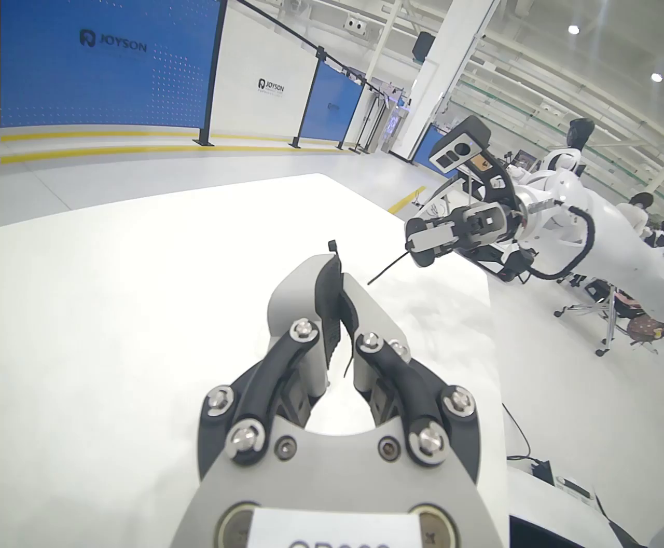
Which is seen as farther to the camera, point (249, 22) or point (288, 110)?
point (288, 110)

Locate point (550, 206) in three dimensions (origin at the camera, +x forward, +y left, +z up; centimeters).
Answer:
(29.0, -25.9, 8.2)

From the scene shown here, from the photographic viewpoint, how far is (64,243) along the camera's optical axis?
0.820 ft

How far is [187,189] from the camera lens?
1585 mm

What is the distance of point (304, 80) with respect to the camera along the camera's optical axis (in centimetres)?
277.0

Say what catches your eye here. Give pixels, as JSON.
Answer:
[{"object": "strand", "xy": [385, 269]}, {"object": "tie", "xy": [332, 245]}]

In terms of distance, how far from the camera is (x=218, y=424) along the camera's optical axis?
0.217ft

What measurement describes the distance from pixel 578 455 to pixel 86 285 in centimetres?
193.0

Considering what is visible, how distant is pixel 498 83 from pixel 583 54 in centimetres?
130.4

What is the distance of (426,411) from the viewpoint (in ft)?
0.213

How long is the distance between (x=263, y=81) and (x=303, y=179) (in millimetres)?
2433

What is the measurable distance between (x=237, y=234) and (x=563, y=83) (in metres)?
5.838

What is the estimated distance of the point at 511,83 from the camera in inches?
158.97

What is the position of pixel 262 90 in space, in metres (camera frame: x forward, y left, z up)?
(2.427, 0.761, 1.853)

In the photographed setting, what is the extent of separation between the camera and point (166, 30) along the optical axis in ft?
4.876

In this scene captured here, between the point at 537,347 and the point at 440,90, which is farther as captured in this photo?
the point at 440,90

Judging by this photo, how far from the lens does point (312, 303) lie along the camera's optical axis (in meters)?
0.101

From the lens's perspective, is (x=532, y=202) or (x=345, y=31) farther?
(x=345, y=31)
